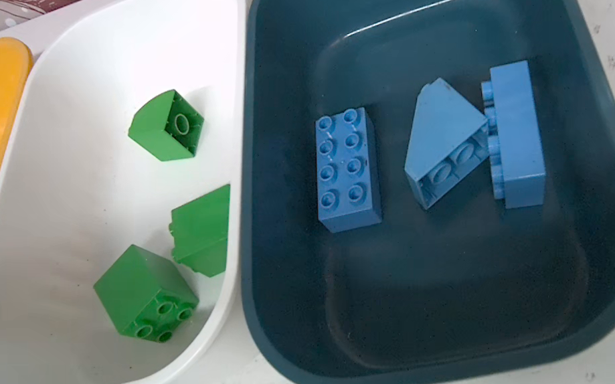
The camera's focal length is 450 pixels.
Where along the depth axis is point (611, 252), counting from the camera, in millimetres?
Roughly 166 mm.
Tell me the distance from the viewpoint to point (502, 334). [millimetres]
That's 199 mm.
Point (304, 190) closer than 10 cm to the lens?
Nope
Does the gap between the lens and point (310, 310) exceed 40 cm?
Nope
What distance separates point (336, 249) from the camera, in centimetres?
Point (336, 249) sits about 25.7 cm away.
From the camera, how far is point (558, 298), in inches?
Point (558, 298) sits about 7.6 in away.
